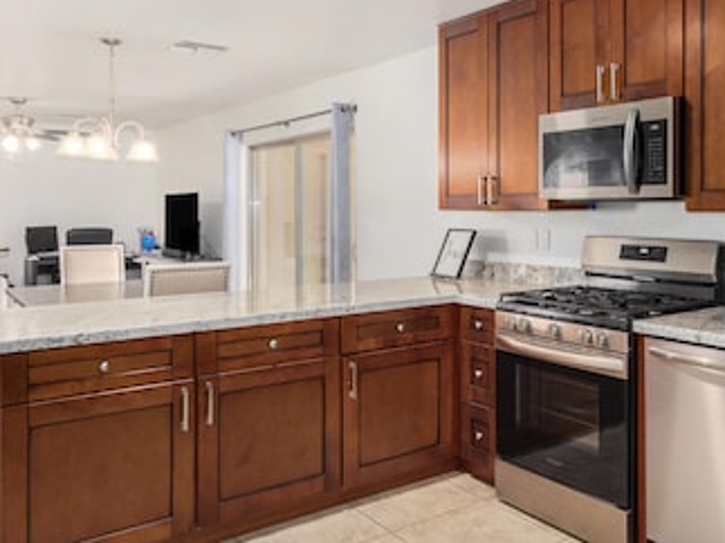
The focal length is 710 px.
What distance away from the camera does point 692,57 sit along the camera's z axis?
8.19ft

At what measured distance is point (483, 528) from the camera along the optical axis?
294 centimetres

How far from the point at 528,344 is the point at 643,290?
630 millimetres

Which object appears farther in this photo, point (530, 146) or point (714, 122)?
point (530, 146)

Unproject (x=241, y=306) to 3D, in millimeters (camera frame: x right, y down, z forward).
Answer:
(-488, 139, 3147)

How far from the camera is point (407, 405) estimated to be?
3.36 metres

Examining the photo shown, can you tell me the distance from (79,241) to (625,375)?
8.22m

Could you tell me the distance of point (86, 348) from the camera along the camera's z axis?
104 inches

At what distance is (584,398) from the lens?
268 centimetres

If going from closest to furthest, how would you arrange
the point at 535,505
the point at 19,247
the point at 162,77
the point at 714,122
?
the point at 714,122
the point at 535,505
the point at 162,77
the point at 19,247

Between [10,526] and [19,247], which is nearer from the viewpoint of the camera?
[10,526]

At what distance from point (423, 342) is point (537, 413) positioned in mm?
683

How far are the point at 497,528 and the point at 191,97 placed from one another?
5.13 m

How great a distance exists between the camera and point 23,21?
4226 mm

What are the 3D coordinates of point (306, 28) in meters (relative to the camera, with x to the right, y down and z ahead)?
(-0.31, -1.43, 4.15)

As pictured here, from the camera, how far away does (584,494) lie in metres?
2.71

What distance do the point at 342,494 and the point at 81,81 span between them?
14.4 ft

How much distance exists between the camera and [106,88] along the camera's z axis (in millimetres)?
6441

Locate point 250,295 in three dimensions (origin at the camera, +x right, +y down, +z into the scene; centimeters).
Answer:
(-51, 10, 353)

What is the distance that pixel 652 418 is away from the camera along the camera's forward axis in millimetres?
2445

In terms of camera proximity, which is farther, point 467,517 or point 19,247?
point 19,247

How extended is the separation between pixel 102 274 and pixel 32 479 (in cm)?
323

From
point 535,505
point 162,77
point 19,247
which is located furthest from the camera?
point 19,247
